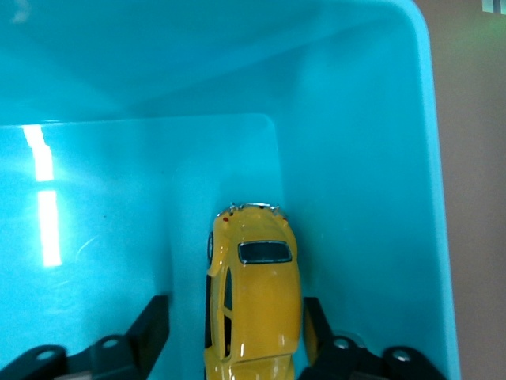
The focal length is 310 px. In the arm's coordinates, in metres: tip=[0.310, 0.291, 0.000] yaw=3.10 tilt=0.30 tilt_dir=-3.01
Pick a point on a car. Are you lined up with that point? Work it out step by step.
Car: pixel (254, 300)
Where the gripper would land: (236, 309)
Gap right in the image: about -0.001 m
Gap up in the image: about 0.019 m
Image right, in the arm's axes = (cos(yaw), sin(yaw)) = (cos(3.10), sin(3.10)) = (-0.999, 0.042)
Image up, in the arm's axes = (-sin(yaw), cos(yaw)) = (-0.042, -0.999)
Move = gap right * image right + gap up * image up = -0.001 * (-0.999, 0.042) + 0.019 * (-0.042, -0.999) = (0.000, -0.019) m
New position = tip + move = (0.310, 0.291) + (0.000, -0.019) = (0.310, 0.272) m
Distance to move = sqrt(0.000^2 + (-0.019)^2) = 0.019 m
Lined up (within 0.02 m)? 0.019 < 0.02, so yes
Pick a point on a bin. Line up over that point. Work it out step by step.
Bin: pixel (152, 114)
Where the gripper would land: (236, 309)
Gap right in the image: about -0.039 m
Gap up in the image: about 0.102 m
Image right, in the arm's axes = (cos(yaw), sin(yaw)) = (cos(3.10), sin(3.10)) = (-0.999, 0.042)
Image up, in the arm's axes = (-sin(yaw), cos(yaw)) = (-0.042, -0.999)
Move = gap right * image right + gap up * image up = -0.039 * (-0.999, 0.042) + 0.102 * (-0.042, -0.999) = (0.035, -0.104) m
New position = tip + move = (0.310, 0.291) + (0.035, -0.104) = (0.345, 0.187) m
Distance to move = sqrt(0.035^2 + (-0.104)^2) = 0.110 m
Lined up to begin with (within 0.02 m)? 0.110 >= 0.02, so no
